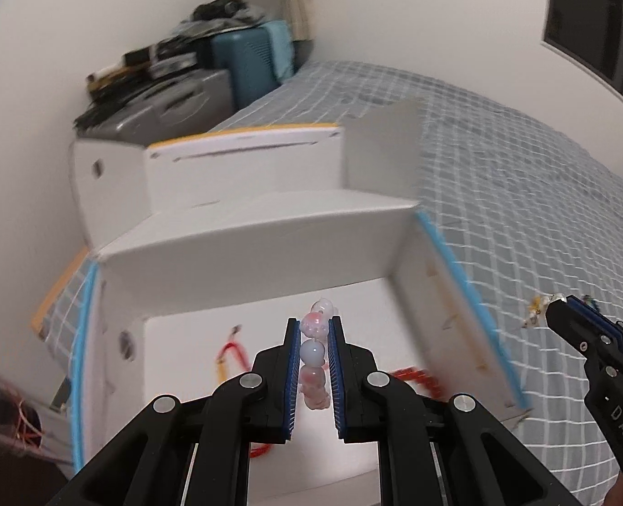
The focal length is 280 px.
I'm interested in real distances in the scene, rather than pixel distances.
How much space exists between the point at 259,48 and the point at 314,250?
87.1 cm

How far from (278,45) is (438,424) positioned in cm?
113.8

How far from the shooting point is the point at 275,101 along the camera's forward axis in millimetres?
782

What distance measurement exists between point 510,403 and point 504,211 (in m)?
0.475

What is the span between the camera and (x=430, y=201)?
487mm

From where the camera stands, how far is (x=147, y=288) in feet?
0.864

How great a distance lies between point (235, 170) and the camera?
439mm

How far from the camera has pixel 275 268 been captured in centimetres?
29.4

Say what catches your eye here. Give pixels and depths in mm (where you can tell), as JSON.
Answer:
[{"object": "open white box", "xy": [268, 254], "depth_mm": 276}, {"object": "pink bead bracelet", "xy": [313, 353]}]

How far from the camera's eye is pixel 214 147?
41.7cm

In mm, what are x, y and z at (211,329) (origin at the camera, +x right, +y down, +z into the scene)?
(-117, 89, 302)

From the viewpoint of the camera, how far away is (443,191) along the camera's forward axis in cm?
51.7

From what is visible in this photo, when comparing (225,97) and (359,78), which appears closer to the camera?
(225,97)

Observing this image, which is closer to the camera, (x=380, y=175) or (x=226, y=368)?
(x=226, y=368)

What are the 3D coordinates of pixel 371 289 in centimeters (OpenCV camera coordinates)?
(7.7, 4.7, 34.9)

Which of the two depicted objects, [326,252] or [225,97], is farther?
[225,97]

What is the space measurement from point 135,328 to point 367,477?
0.299 meters

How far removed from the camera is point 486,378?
0.623 ft
